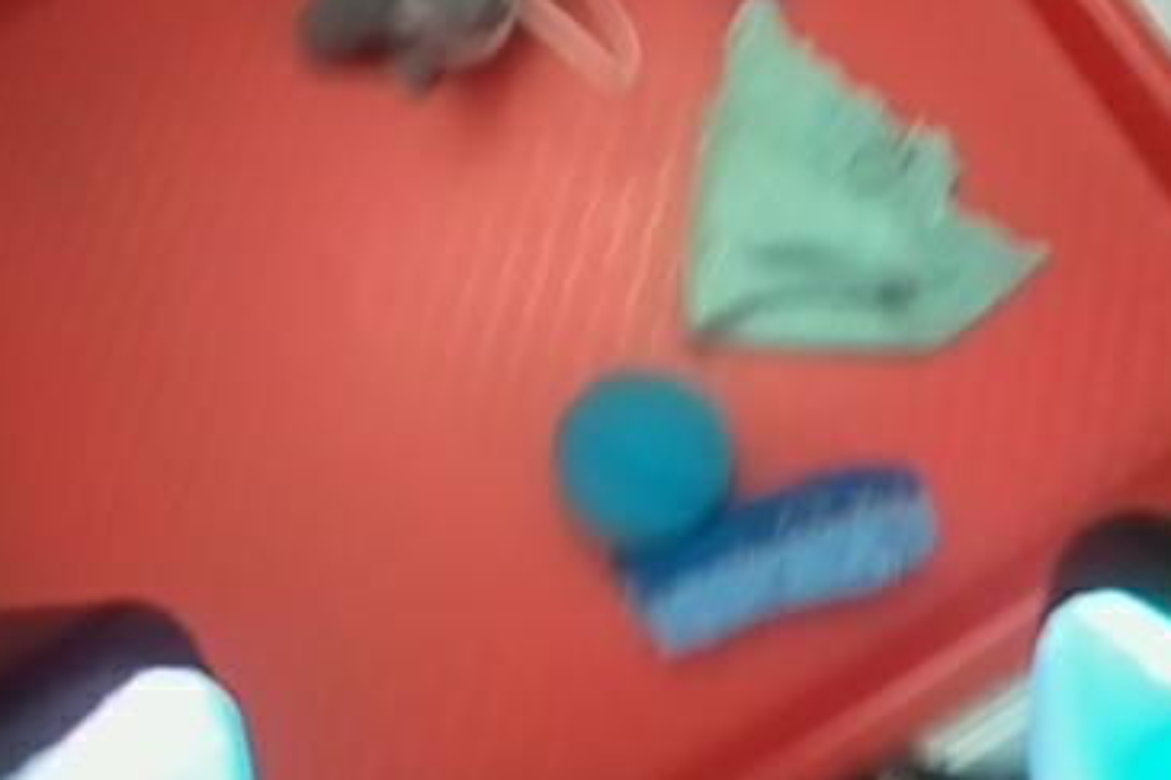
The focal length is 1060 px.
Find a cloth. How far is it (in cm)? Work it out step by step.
Location: (832, 197)
Opposite edges: (699, 137), (953, 338)
Size in pixels = sqrt((953 - 699)**2 + (338 - 137)**2) = 324 px
Physical size ~ 8.2 cm
Distance from the camera = focal length * physical size / size in pixels = 1060 * 8.2 / 324 = 26.8 cm
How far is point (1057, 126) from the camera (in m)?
0.28
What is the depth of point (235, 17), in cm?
30.1
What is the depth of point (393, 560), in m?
0.27
